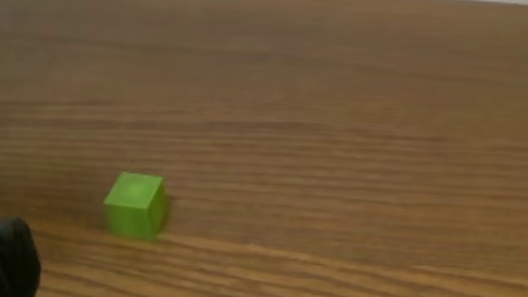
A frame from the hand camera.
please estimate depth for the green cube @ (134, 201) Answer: 30.6 centimetres
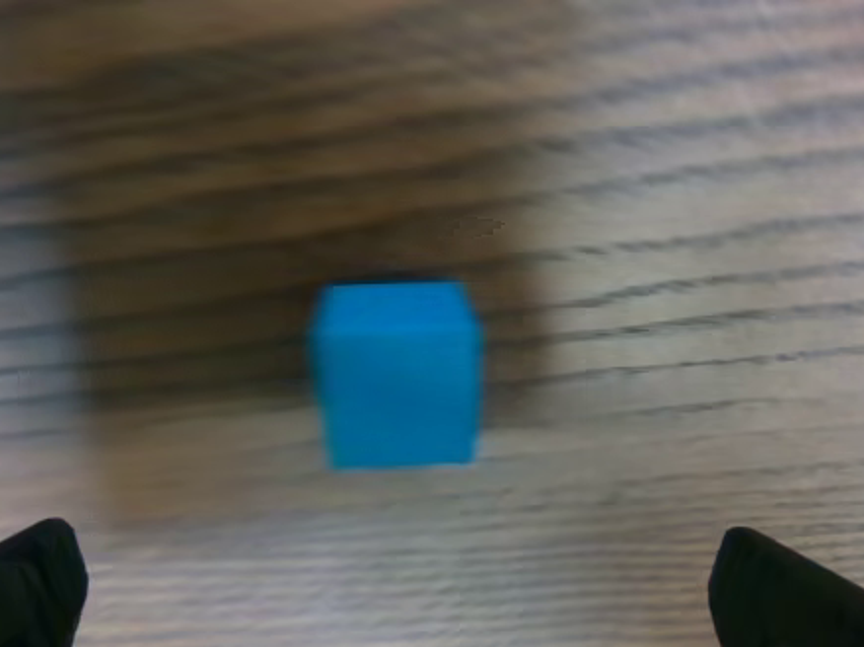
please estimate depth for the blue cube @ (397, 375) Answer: 10.5 centimetres
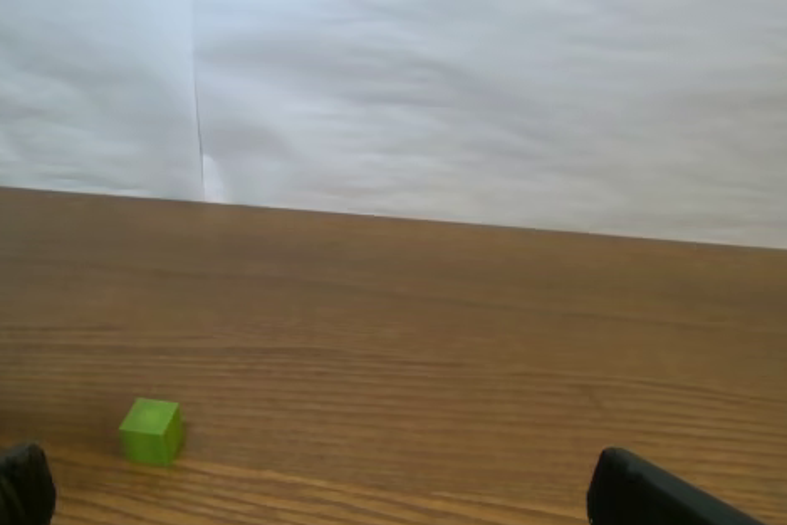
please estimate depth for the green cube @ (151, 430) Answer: 30.4 centimetres
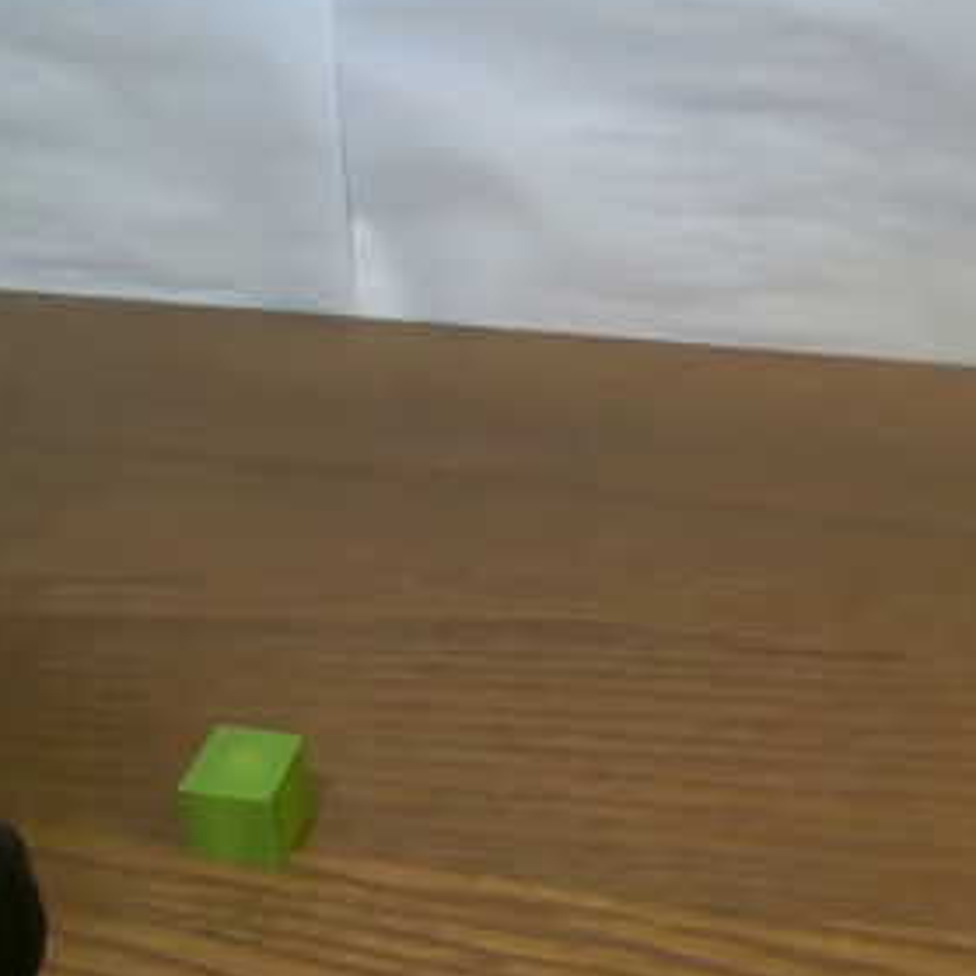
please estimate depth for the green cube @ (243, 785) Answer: 30.6 centimetres
